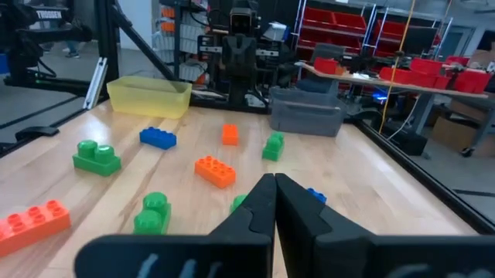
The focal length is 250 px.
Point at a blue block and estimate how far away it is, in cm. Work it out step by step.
Position in the image: (153, 136)
Edges: (140, 132), (176, 144)
Size in pixels = sqrt((176 - 140)**2 + (144 - 132)**2) = 38 px
True size ~ 7.2 cm
Depth = focal length * true size / size in pixels = 250 * 7.2 / 38 = 47.4 cm
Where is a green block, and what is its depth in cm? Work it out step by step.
Position in the image: (95, 159)
Edges: (93, 172), (101, 145)
Size in pixels = sqrt((101 - 93)**2 + (172 - 145)**2) = 28 px
True size ~ 4.1 cm
Depth = focal length * true size / size in pixels = 250 * 4.1 / 28 = 36.6 cm
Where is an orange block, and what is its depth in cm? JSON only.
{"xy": [29, 226], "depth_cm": 24.7}
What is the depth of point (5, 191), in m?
0.31
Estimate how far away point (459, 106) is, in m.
3.02
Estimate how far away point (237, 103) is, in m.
0.72
